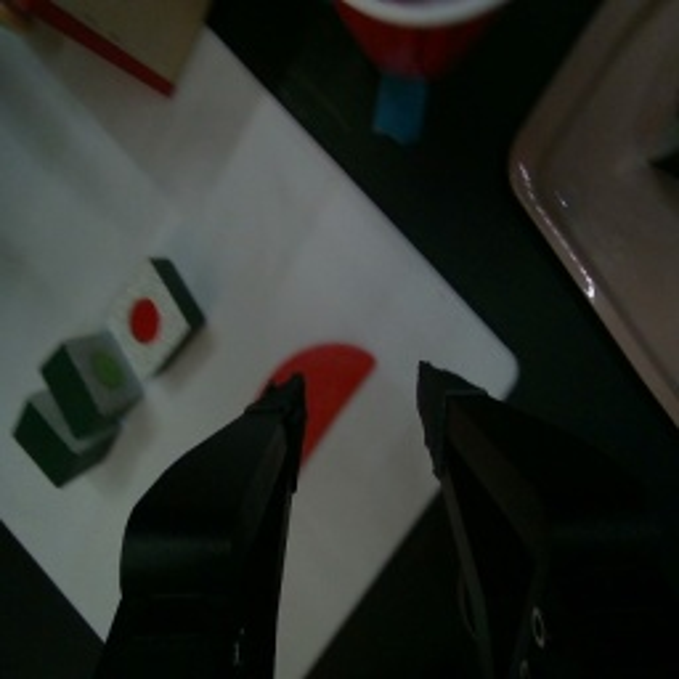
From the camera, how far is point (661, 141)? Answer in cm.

18.4 centimeters

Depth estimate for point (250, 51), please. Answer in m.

0.213 meters

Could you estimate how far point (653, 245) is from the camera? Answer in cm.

18.7 centimeters

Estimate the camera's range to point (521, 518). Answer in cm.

7.8 centimeters

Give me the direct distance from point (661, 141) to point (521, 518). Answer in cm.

17.7 centimeters

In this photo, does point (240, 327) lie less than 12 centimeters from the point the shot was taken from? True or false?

false

